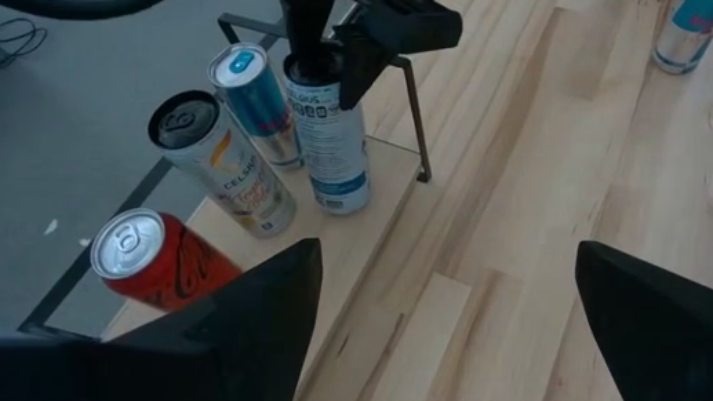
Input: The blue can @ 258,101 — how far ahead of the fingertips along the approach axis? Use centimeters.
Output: 29.4cm
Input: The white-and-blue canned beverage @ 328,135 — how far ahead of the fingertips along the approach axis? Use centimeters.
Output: 25.0cm
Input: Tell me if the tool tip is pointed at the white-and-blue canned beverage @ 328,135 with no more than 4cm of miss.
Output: no
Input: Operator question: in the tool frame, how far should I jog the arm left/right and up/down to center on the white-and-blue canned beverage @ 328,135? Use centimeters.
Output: left 8.3cm / down 2.7cm
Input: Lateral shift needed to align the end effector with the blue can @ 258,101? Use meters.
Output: left 0.152m
